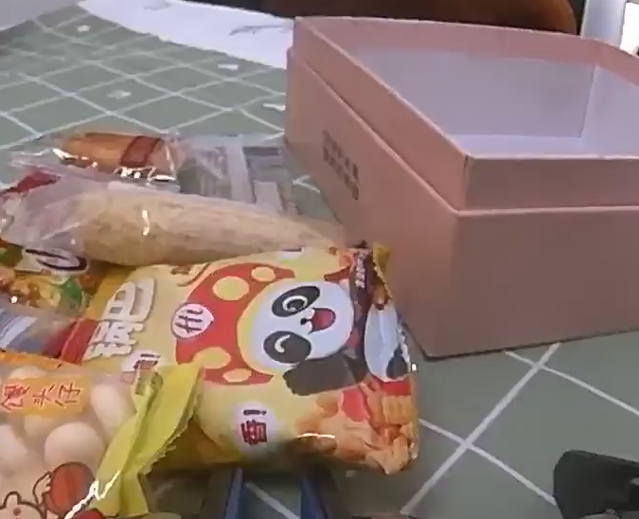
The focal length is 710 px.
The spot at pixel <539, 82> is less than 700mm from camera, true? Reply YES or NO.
YES
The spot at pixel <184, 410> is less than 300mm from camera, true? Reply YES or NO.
YES
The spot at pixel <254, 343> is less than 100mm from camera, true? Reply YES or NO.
NO
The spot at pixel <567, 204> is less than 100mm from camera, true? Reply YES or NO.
NO
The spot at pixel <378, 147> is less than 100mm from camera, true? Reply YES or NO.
NO
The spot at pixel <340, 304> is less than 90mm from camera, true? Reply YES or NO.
NO
